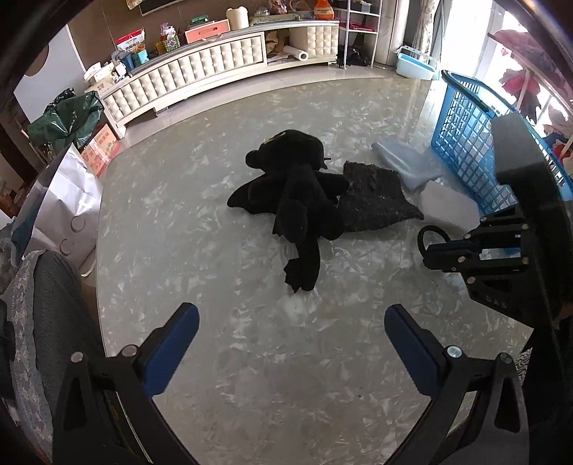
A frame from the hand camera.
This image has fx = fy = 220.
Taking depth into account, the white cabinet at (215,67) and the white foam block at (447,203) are 1490 millimetres apart.
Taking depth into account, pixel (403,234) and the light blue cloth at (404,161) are 114 millimetres apart.
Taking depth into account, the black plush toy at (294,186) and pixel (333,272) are 88 millimetres apart.
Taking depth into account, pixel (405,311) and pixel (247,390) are 152 millimetres apart.
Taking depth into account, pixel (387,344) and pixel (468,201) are 209 millimetres apart.
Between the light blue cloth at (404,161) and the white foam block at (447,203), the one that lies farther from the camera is the light blue cloth.
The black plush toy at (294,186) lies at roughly 188 millimetres from the camera.
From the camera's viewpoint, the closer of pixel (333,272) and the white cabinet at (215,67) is pixel (333,272).
